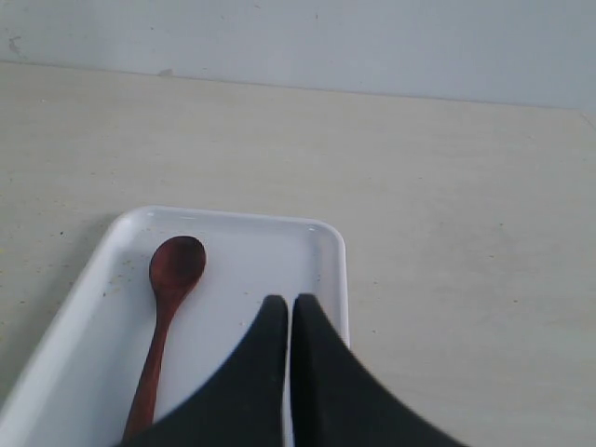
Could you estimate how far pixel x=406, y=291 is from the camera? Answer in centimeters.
Around 37.6 centimeters.
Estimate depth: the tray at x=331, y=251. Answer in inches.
Around 16.0 inches.
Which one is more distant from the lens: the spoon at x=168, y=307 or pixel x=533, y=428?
The spoon at x=168, y=307.
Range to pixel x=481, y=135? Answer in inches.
Around 24.5 inches.
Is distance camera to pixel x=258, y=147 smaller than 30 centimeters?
No.
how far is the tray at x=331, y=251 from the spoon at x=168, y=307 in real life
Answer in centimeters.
Around 14.8 centimeters.
